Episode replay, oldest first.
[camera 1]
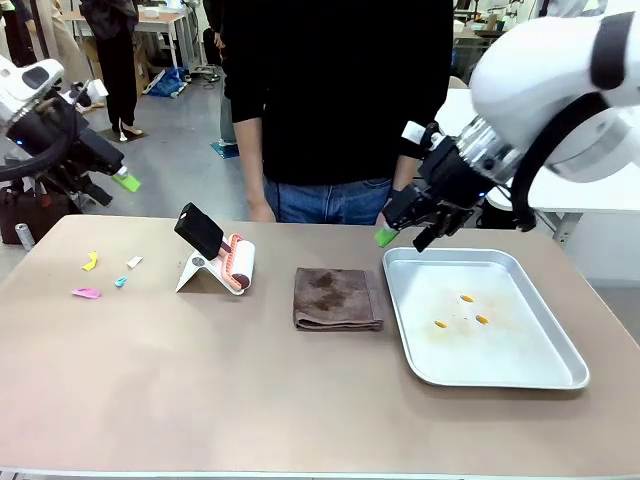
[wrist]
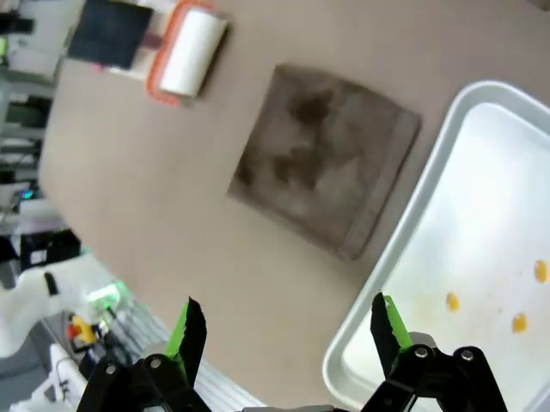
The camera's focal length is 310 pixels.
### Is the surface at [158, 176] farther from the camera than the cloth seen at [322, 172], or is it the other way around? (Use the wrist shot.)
the surface at [158, 176]

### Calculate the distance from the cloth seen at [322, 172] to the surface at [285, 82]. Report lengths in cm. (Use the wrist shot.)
11 centimeters

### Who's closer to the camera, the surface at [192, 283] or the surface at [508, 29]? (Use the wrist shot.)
the surface at [508, 29]

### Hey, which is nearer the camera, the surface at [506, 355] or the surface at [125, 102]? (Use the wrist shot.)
the surface at [506, 355]

